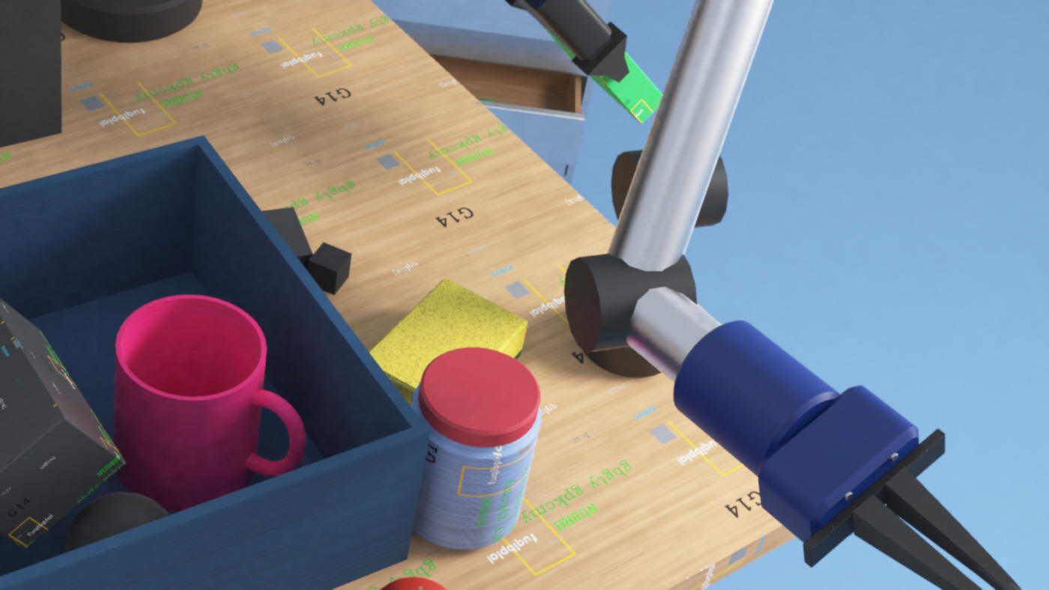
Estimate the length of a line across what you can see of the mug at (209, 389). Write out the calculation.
Physical span ≈ 10.4 cm
Opposite edges: (114, 425), (264, 370)
Span in the image = √((264 − 114)² + (425 − 370)²) = 160 px
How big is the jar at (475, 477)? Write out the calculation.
Physical span ≈ 12.9 cm
Opposite edges: (475, 347), (475, 548)
Span in the image = 548 − 347 = 201 px
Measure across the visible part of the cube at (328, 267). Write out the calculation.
Physical span ≈ 3.1 cm
Opposite edges: (309, 260), (348, 276)
Span in the image = √((348 − 309)² + (276 − 260)²) = 42 px
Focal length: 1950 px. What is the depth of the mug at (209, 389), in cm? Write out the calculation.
Distance = focal length × physical span / span in the image = 1950 × 10.4 / 160 = 126.8 cm
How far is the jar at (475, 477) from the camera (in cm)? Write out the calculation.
Distance = focal length × physical span / span in the image = 1950 × 12.9 / 201 = 125.1 cm
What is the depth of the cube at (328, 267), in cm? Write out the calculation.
Distance = focal length × physical span / span in the image = 1950 × 3.1 / 42 = 143.9 cm
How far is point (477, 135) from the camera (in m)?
1.565
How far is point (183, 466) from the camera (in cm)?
120.5
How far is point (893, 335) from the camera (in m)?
2.852
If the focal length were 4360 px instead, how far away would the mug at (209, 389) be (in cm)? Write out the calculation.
Distance = focal length × physical span / span in the image = 4360 × 10.4 / 160 = 283.4 cm
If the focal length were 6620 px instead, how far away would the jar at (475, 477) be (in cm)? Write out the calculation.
Distance = focal length × physical span / span in the image = 6620 × 12.9 / 201 = 424.9 cm
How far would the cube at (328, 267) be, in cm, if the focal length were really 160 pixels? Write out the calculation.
Distance = focal length × physical span / span in the image = 160 × 3.1 / 42 = 11.8 cm
